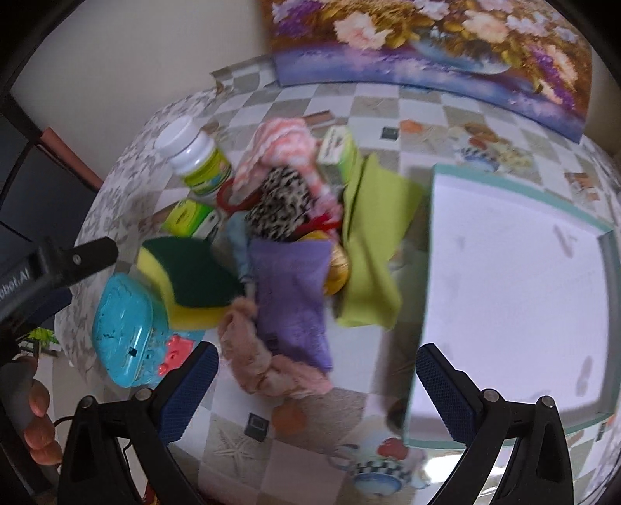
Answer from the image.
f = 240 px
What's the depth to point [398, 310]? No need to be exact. About 6 in from the camera.
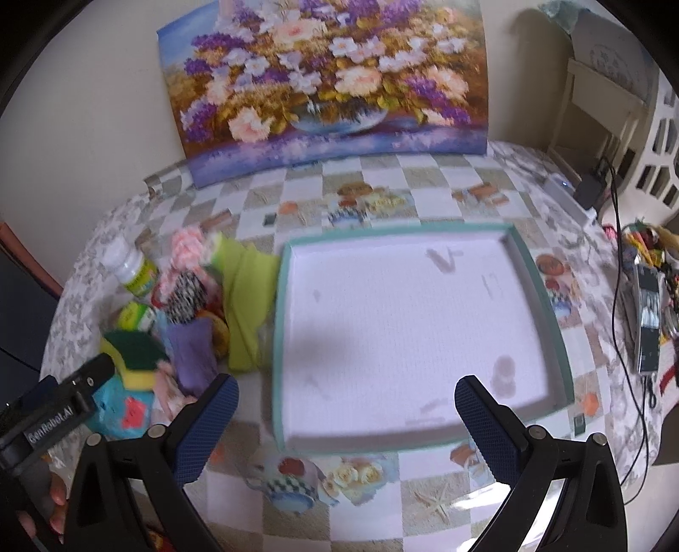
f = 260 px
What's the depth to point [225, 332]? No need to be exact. About 10 in from the camera.
